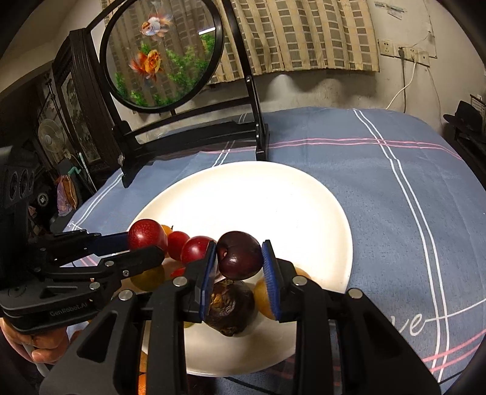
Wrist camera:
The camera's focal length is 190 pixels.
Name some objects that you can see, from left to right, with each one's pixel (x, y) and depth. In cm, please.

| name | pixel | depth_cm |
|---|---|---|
| red cherry tomato | [176, 239] | 18.4 |
| red cherry tomato | [195, 248] | 15.5 |
| yellow round fruit | [261, 296] | 12.1 |
| white plate | [305, 226] | 18.1 |

